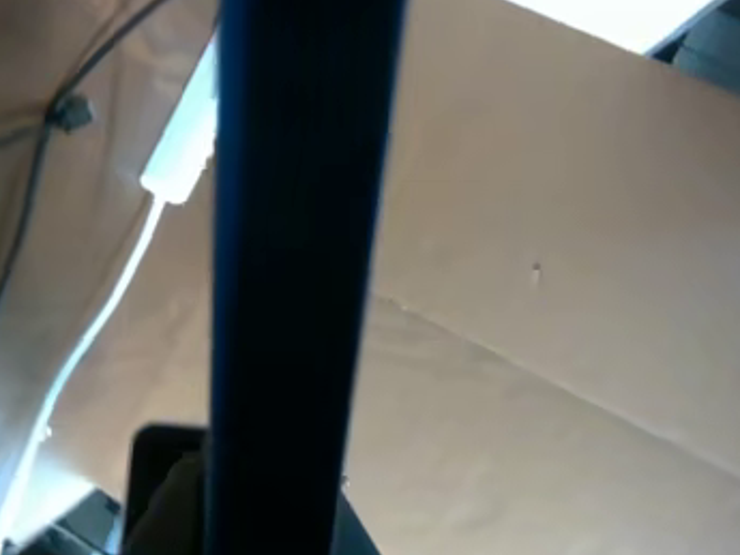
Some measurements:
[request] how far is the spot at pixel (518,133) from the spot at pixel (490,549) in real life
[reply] About 0.526 m.
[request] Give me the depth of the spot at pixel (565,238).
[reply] About 0.925 m.
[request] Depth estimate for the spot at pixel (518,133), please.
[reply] About 0.928 m.
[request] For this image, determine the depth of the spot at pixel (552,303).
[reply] About 0.925 m.
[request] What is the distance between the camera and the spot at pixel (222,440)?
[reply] About 0.056 m.
